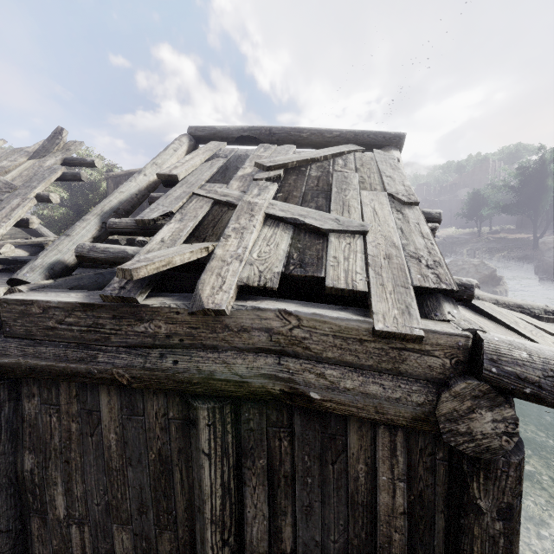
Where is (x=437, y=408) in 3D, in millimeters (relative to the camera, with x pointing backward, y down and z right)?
(-2090, 989, 1211)

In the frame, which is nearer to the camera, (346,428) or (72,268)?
(346,428)

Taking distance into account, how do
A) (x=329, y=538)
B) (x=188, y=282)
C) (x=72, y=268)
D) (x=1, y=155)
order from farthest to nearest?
(x=1, y=155), (x=188, y=282), (x=72, y=268), (x=329, y=538)

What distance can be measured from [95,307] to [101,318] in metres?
0.11

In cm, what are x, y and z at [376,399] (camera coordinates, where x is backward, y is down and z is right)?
(-219, 97, 78)

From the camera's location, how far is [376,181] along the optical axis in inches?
173

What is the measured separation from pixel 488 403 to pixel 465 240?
181 ft

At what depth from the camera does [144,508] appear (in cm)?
281

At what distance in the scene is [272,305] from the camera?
2396mm

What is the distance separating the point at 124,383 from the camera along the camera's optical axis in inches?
102

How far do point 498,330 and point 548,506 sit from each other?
8.98m

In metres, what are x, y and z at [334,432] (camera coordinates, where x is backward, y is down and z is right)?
(-2.42, 1.36, 0.50)

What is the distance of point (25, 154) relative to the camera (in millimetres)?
6602

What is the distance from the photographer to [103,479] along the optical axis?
2811 millimetres

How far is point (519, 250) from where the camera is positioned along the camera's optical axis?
1395 inches

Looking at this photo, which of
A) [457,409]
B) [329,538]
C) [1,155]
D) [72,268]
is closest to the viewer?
[457,409]

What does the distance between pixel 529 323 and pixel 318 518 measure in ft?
10.7

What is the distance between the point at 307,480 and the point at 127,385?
1.86 m

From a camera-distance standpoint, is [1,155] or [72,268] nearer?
[72,268]

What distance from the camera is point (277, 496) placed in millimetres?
2570

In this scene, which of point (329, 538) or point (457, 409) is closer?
point (457, 409)

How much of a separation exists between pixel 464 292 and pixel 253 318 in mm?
1942

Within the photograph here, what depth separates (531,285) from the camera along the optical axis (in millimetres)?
26172
